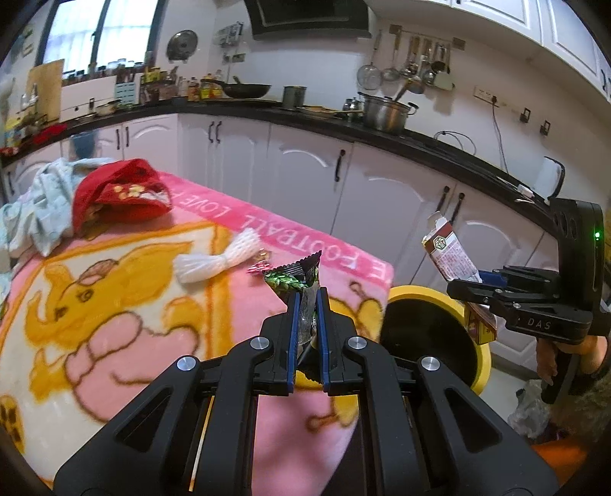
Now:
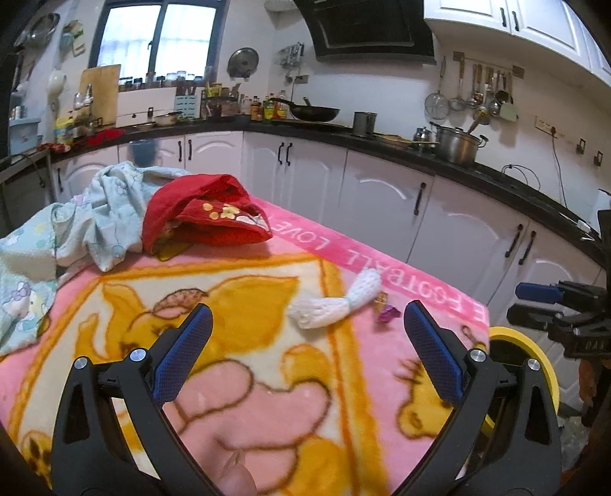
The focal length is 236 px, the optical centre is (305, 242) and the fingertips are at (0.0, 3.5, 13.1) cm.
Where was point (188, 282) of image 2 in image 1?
[106, 255]
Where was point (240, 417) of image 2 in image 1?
[130, 356]
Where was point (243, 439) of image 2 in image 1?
[130, 374]
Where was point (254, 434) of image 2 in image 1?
[138, 370]
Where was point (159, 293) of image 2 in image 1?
[84, 267]
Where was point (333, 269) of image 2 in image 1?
[225, 233]
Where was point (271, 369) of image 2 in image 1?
[155, 317]
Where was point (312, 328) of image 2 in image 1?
[189, 282]
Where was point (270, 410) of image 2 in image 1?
[150, 350]
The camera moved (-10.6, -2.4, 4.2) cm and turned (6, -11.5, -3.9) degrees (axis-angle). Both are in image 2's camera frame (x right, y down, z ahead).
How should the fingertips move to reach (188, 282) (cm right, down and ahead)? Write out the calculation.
Same point in image 1: (106, 255)
Lens distortion: too large to triangulate
Depth ≈ 31.1 cm
Right of the camera ≈ -17.0 cm
Down from the camera ≈ 5.8 cm
Offset = (right, down, depth) − fingertips = (-17.0, 5.8, 31.1) − (0.0, 3.5, 13.1) = (-17.0, 2.3, 18.0) cm
If I closed now, would that point be between the fingertips? no
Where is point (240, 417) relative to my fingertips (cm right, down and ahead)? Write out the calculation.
Same point in image 1: (130, 356)
Lens distortion: too large to triangulate
Depth ≈ 16.4 cm
Right of the camera ≈ -5.9 cm
Down from the camera ≈ 15.9 cm
Offset = (right, down, depth) − fingertips = (-5.9, 15.9, 16.4) − (0.0, 3.5, 13.1) = (-5.9, 12.4, 3.3) cm
If I closed now, would that point be between the fingertips? no
